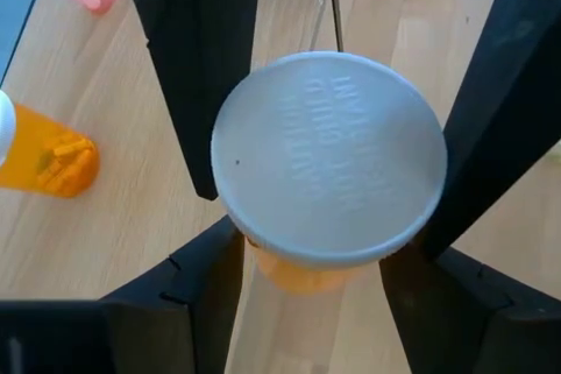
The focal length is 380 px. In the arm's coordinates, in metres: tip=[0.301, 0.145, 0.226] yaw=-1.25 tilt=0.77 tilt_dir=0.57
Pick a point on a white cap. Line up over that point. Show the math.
White cap: pixel (329, 159)
Spot straight below the gripper: (315, 233)
Offset right in the picture ≈ 0.009 m
Offset up in the picture ≈ 0.005 m
Picture right, in the arm's axes = (cos(yaw), sin(yaw)) = (cos(-1.25), sin(-1.25)) = (0.315, -0.949)
Picture up, in the arm's axes = (-sin(yaw), cos(yaw)) = (0.949, 0.315)
Move = offset right · picture right + offset up · picture up = 0.009 · (0.315, -0.949) + 0.005 · (0.949, 0.315) = (0.008, -0.007) m
Target = tip + move = (0.301, 0.145) + (0.008, -0.007) = (0.309, 0.138) m
Distance to move = √(0.008² + (-0.007)²) = 0.011 m
Already lined up (within 0.02 m)? 0.011 < 0.02, so yes
